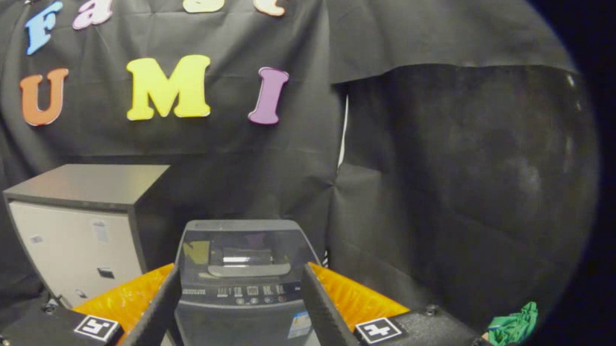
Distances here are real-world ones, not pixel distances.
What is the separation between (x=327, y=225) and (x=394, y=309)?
2.912 ft

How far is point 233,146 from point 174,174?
230mm

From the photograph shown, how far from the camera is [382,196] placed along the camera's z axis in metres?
0.84

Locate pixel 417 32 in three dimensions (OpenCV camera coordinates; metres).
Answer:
(0.335, -0.425, 0.489)

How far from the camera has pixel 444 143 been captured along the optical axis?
1.902ft

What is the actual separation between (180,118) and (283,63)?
415 millimetres

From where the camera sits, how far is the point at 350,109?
35.74 inches

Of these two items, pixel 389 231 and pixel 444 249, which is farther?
pixel 389 231

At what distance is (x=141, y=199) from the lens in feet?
1.24

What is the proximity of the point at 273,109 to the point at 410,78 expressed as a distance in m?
0.48

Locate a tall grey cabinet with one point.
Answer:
(83,232)

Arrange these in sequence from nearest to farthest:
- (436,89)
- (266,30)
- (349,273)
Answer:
(436,89)
(266,30)
(349,273)

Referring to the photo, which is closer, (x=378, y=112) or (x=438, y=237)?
(x=438, y=237)

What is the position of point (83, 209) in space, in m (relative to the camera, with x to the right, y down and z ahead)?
(-0.399, 0.080, 0.287)

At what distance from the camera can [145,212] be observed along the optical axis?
405 mm

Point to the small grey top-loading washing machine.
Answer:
[242, 295]

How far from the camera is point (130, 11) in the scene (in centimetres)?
47.9

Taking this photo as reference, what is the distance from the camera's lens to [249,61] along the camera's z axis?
71.6cm

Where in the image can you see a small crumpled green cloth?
(514, 324)

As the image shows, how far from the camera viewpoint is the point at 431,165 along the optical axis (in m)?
0.64
